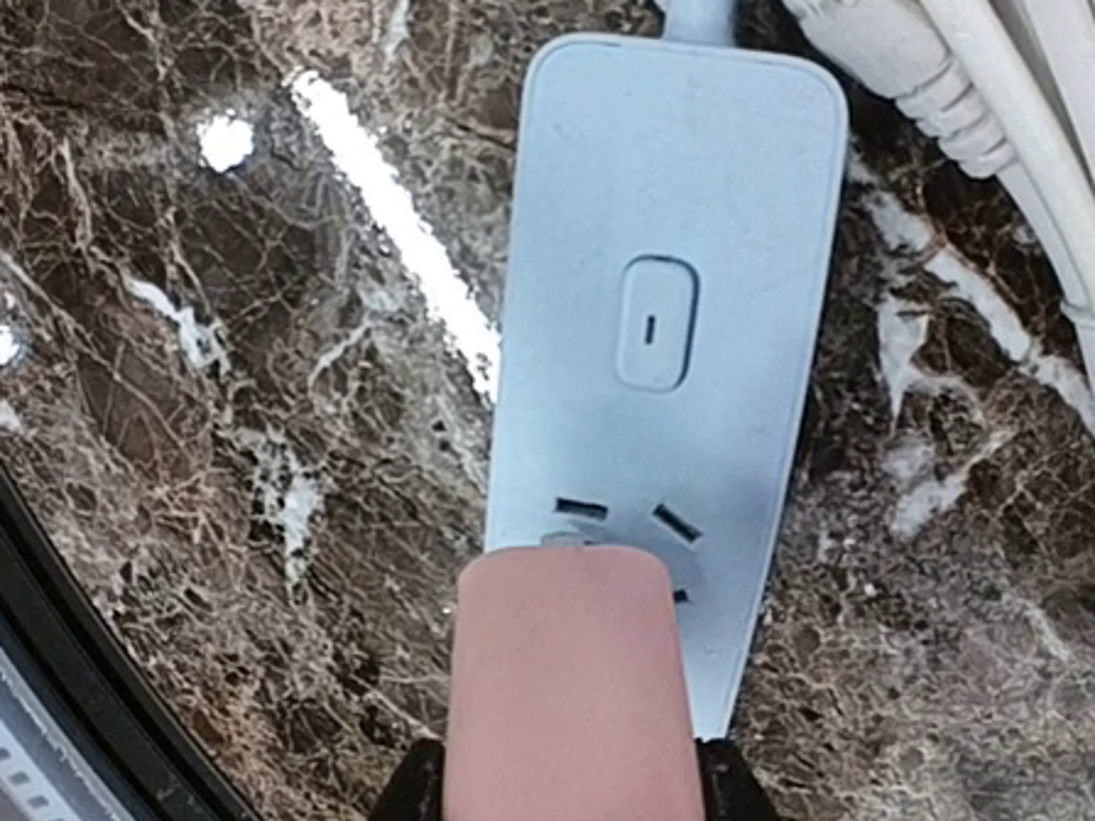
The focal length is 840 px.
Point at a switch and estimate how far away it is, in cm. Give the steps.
Location: (652, 324)
Opposite edges: (651, 391), (661, 259)
Span in the image = sqrt((661 - 651)^2 + (391 - 259)^2) = 132 px
Actual span ≈ 1.8 cm
Distance from the camera = focal length * actual span / span in the image = 840 * 1.8 / 132 = 11.5 cm
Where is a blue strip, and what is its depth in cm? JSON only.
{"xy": [660, 425], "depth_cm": 11.7}
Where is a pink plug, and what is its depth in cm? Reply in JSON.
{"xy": [564, 707], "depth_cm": 8.1}
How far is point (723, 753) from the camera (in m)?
0.087
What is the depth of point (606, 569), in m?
0.097
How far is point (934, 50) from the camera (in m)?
0.093
